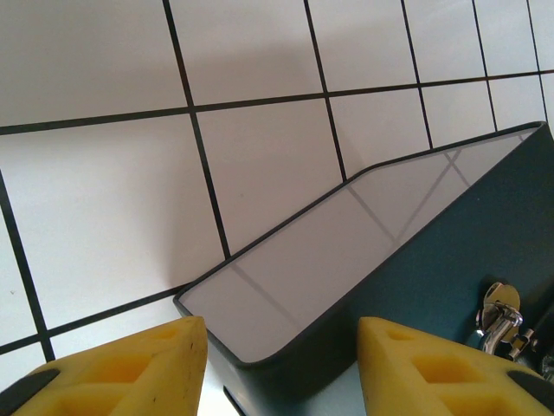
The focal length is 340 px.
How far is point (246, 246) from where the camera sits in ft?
0.697

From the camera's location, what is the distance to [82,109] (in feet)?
0.578

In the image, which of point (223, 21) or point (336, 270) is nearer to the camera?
point (336, 270)

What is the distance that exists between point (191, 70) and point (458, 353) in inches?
7.65

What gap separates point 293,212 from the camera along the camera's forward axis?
0.230 meters

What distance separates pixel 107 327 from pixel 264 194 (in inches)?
4.57

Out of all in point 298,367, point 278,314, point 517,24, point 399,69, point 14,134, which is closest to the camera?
point 298,367

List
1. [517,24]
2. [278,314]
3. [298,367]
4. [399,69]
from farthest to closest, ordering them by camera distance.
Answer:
[517,24]
[399,69]
[278,314]
[298,367]

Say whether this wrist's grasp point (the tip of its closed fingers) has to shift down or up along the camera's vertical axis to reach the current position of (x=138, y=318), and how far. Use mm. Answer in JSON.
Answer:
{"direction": "down", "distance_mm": 25}

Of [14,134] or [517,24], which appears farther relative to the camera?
[517,24]

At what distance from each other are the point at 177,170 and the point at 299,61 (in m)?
0.116

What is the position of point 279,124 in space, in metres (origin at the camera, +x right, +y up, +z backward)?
(0.003, 0.057, -0.228)

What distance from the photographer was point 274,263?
0.156 m

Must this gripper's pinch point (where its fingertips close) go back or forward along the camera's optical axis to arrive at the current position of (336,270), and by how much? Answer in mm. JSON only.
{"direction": "forward", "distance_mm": 23}

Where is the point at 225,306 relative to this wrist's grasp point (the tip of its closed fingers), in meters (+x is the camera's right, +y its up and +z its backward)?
(-0.021, -0.004, -0.041)

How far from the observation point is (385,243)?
0.119 m

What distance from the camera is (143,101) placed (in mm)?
190

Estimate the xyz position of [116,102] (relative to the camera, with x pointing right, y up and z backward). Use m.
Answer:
(-0.086, 0.058, -0.183)

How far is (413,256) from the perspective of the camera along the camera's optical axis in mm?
105

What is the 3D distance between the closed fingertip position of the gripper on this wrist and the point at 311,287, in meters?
0.024

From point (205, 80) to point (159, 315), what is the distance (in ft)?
0.459

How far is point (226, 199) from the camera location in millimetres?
210

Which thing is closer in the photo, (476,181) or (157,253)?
(476,181)

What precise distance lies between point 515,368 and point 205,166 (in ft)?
0.571

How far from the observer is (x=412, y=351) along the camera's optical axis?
0.072 meters

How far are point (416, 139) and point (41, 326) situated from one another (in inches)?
11.29

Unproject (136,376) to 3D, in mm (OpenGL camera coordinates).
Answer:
(-29, -35, -72)
